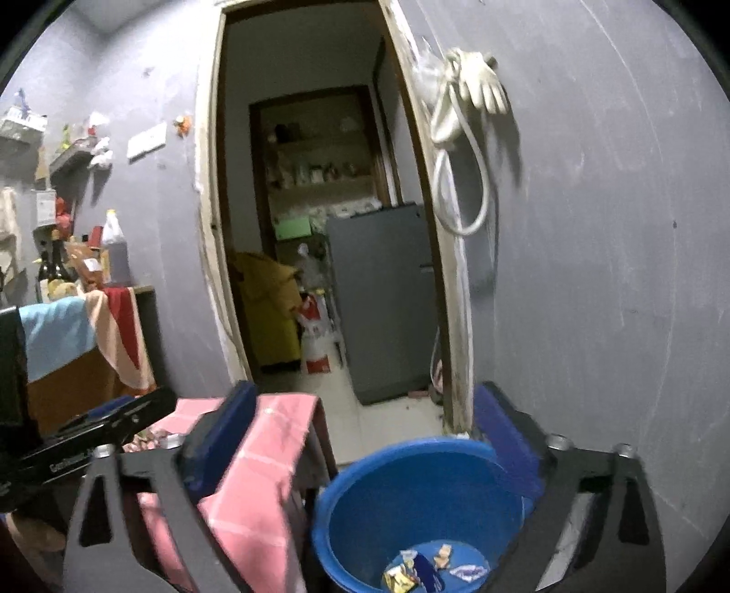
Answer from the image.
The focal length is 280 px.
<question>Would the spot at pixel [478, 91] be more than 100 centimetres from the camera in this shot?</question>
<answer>No</answer>
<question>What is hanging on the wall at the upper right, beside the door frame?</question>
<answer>A pale glove and a looped light-coloured hose or cord are hanging there.</answer>
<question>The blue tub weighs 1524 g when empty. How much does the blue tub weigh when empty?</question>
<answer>1524 g</answer>
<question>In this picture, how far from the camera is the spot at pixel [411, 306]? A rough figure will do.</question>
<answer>118 centimetres</answer>
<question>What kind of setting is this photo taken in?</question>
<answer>It is a cluttered indoor room of a home, with plain painted walls and a doorway leading to another room.</answer>
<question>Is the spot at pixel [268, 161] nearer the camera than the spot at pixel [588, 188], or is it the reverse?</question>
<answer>The spot at pixel [588, 188]</answer>
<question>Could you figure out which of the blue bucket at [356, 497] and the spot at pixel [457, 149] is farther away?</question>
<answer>The spot at pixel [457, 149]</answer>
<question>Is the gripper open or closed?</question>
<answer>The gripper is open, with its two fingers spread wide apart.</answer>
